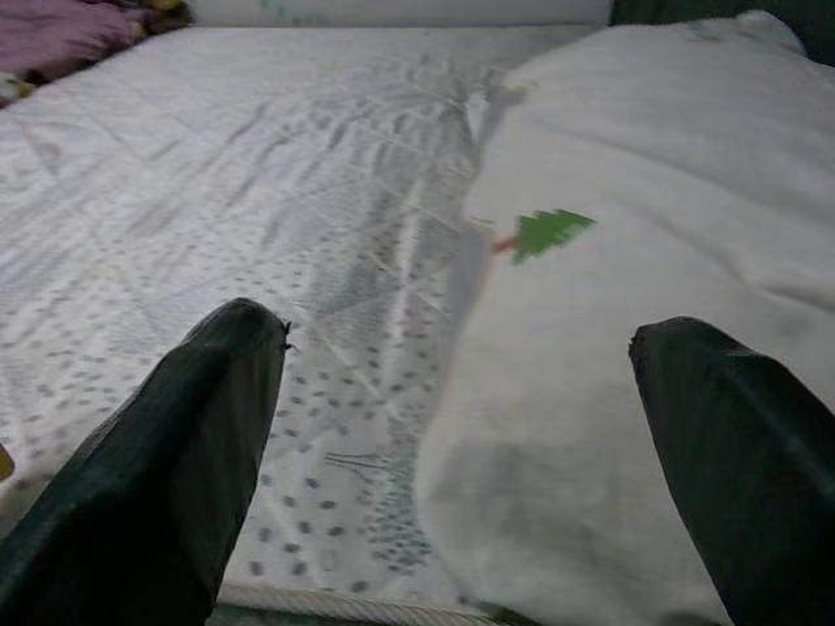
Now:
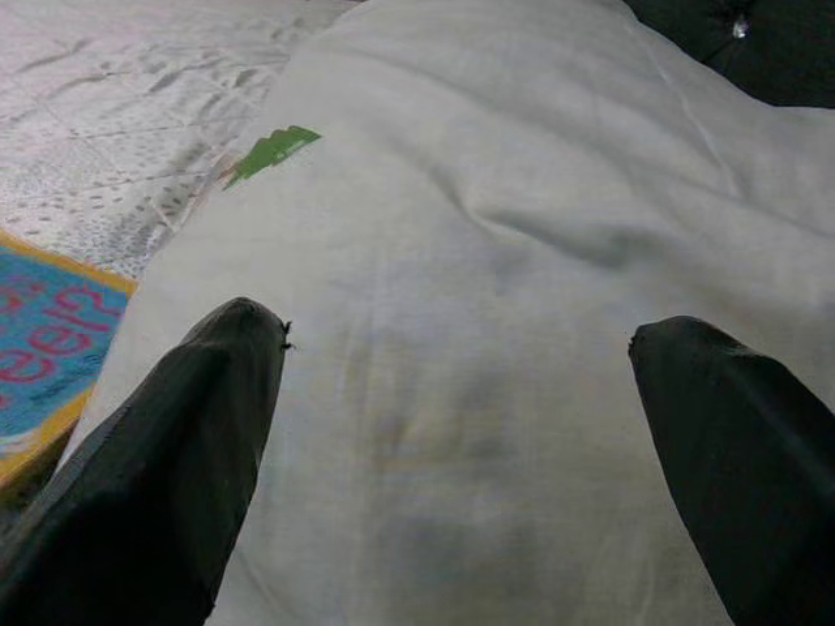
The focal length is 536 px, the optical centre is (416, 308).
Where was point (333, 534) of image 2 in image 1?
[677, 521]
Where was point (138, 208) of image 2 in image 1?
[360, 257]
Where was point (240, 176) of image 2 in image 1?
[526, 253]
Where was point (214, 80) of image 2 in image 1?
[374, 129]
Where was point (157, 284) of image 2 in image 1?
[489, 341]
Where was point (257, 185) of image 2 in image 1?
[550, 262]
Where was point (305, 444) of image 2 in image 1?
[649, 458]
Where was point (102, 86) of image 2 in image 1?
[291, 148]
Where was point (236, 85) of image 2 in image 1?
[395, 132]
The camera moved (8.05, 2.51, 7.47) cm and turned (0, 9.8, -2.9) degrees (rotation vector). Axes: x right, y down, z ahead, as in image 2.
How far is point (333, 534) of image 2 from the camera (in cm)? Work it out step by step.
Same point in image 1: (677, 521)
Lens distortion: small
Corrected for the turn = (677, 521) rotated by (0, -9.8, 2.9) degrees = (561, 518)
Disparity in x = 561 - 333 = 228 px
Pixels from centre = 561 - 416 = 145 px
Depth = (focal length × move right - pixels from centre × move ahead) / disparity = (536 × 8.05 - 145 × 7.47) / 228 = (4314.8 - 1083.15) / 228 = 3231.65 / 228 = 14.2 cm
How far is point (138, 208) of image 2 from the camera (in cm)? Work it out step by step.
Same point in image 1: (360, 257)
Lens distortion: small
Corrected for the turn = (360, 257) rotated by (0, -9.8, 2.9) degrees = (268, 250)
Disparity in x = 268 - 138 = 130 px
Pixels from centre = 268 - 416 = -148 px
Depth = (focal length × move right - pixels from centre × move ahead) / disparity = (536 × 8.05 - (-148) × 7.47) / 130 = (4314.8 - (-1105.56)) / 130 = 5420.36 / 130 = 41.7 cm
